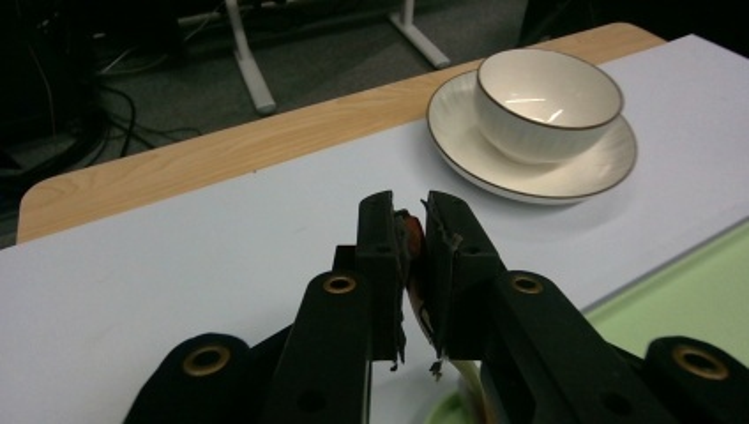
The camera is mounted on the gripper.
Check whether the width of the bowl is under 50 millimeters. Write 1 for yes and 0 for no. 0
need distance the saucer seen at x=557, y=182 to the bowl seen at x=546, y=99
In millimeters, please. 80 millimeters.
